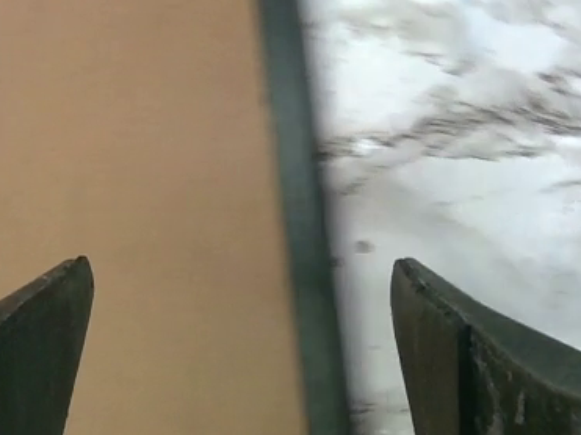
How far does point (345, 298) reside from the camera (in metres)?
0.234

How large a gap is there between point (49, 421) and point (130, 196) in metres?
0.140

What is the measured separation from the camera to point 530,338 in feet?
0.313

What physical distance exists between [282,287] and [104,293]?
7.9 cm

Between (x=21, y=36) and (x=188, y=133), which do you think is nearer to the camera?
(x=188, y=133)

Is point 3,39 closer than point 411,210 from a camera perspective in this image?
No

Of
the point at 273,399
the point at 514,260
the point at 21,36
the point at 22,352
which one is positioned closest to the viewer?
the point at 22,352

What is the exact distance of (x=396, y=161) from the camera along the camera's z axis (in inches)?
8.87

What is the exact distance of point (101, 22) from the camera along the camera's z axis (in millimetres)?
249

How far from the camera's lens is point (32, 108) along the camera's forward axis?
0.860 feet

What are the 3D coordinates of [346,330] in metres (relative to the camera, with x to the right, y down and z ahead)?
(0.021, 0.043, 0.234)

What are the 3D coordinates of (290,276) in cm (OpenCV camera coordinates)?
(0.0, 2.2, 23.1)

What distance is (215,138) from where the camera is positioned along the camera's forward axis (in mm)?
237

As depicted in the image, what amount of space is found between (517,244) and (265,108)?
0.102m

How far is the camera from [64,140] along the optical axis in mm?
258

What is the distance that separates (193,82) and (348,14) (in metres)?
0.065

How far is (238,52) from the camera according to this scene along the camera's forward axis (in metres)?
0.232

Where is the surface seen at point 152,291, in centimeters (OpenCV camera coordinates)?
(-5.6, 3.0, 24.9)

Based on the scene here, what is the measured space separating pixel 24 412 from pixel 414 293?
7.8 centimetres

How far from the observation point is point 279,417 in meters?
0.238

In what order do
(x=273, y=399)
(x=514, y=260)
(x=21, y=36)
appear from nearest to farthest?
(x=514, y=260)
(x=273, y=399)
(x=21, y=36)

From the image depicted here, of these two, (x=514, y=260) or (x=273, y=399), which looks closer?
(x=514, y=260)
